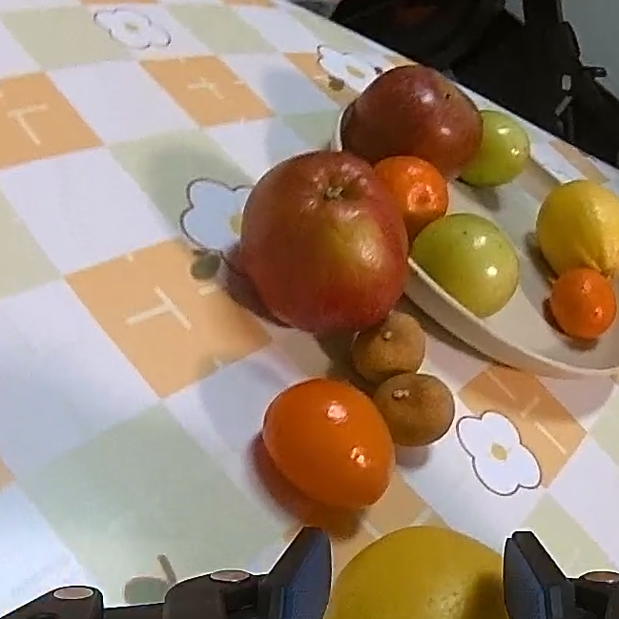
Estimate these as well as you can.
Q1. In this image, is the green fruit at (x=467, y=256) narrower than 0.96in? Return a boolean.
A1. false

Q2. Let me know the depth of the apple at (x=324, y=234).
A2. about 8.7in

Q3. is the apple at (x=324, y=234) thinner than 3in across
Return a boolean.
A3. true

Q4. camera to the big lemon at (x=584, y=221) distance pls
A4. about 14.5in

